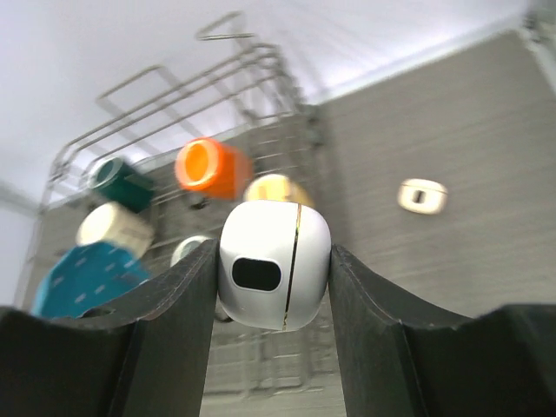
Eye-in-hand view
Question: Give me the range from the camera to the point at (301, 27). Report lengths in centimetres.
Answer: about 49.3 cm

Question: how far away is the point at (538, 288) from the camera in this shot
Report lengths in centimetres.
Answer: about 36.7 cm

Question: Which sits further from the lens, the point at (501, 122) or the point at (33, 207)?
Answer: the point at (33, 207)

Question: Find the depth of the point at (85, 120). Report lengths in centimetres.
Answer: about 65.2 cm

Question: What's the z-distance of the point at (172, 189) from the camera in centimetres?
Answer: about 68.6 cm

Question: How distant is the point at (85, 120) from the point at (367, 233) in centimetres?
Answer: about 56.6 cm

